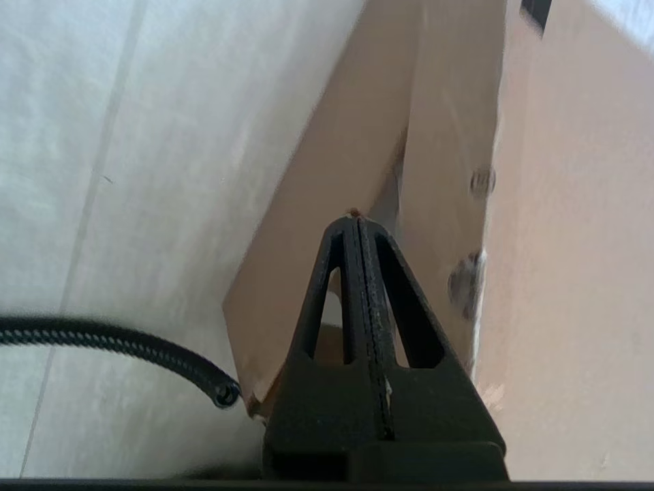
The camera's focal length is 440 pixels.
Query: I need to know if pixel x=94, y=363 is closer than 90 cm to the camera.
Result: yep
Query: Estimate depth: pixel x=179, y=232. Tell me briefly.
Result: Its depth is about 34.6 cm.
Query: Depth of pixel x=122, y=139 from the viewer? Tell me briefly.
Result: Roughly 30.2 cm from the viewpoint.
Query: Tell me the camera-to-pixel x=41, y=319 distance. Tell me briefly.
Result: Its depth is about 33.2 cm.
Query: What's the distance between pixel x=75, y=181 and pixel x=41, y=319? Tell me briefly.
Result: My estimate is 11.5 cm.
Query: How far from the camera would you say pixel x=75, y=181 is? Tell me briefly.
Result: About 30.2 cm from the camera.
